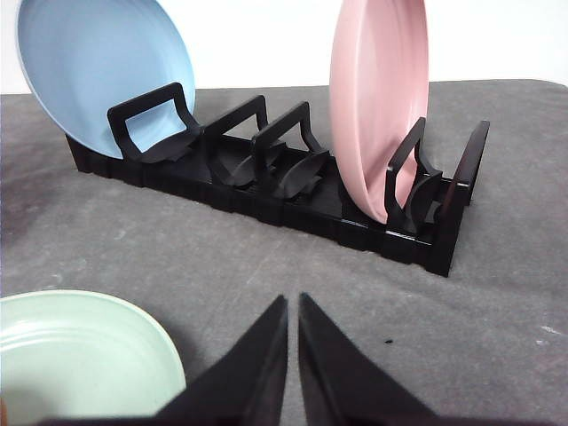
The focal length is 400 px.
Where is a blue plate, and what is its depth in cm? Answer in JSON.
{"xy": [98, 71], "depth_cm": 42.8}
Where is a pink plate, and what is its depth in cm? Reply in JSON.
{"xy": [377, 98], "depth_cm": 34.8}
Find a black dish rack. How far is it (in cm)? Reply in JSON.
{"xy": [293, 191], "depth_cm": 36.8}
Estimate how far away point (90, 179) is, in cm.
43.4
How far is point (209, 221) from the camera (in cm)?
36.5
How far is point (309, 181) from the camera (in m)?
0.39
